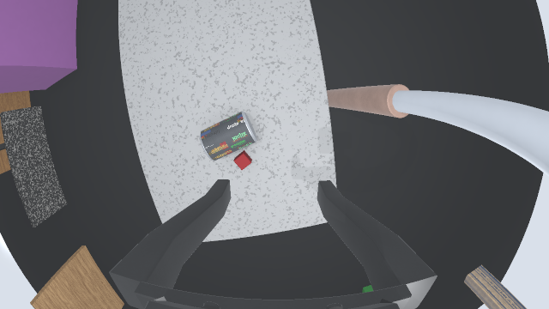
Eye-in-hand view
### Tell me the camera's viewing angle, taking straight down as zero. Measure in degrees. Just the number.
15

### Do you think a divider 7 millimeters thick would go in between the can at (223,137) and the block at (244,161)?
yes

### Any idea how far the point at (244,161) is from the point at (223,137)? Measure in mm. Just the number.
87

